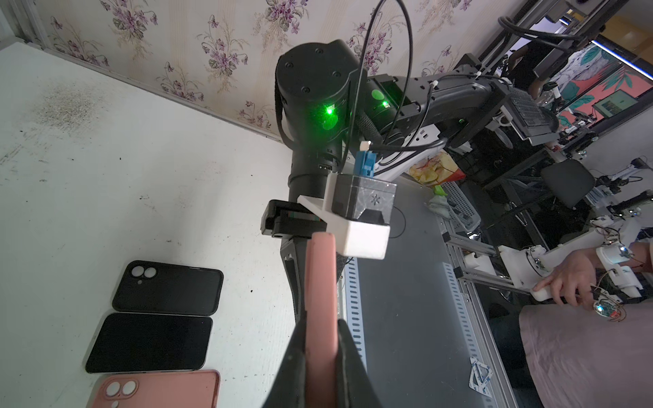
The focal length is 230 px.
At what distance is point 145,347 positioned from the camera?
0.34 metres

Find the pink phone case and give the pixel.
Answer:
(320, 282)

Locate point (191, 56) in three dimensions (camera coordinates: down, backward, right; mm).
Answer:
(-356, -605, -344)

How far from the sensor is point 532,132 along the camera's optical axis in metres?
0.57

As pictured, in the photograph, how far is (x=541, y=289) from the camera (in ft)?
1.98

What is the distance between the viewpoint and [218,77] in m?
0.65

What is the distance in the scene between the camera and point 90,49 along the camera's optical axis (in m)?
0.59

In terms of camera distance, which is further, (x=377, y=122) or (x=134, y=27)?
(x=134, y=27)

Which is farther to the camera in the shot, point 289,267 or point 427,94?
point 427,94

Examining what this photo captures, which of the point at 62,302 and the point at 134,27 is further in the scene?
the point at 134,27

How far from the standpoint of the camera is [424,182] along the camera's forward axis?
90.5 cm

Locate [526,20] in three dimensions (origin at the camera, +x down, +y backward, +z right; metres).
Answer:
(-0.374, -0.508, 0.455)

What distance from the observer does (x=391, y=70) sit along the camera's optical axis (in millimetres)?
633

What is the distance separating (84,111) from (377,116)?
2.031 feet

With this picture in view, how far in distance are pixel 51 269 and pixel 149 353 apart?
19.0 centimetres

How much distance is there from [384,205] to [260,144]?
1.930 feet

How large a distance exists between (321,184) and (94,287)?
0.40 meters

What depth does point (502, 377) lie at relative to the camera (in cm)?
60.8
